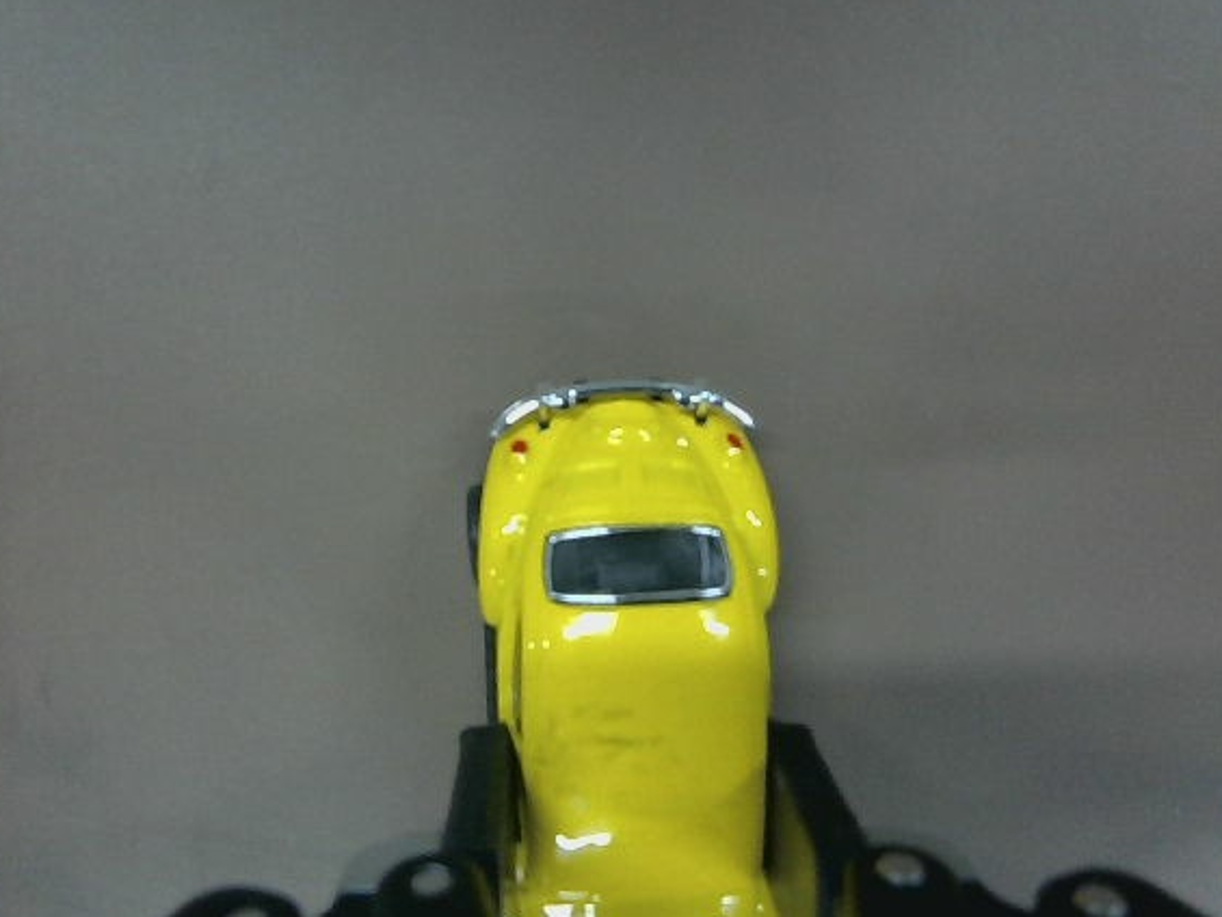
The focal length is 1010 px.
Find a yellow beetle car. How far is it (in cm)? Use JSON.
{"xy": [621, 520], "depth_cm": 14.0}
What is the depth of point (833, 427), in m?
0.173
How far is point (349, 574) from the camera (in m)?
0.172
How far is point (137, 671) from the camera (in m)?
0.173
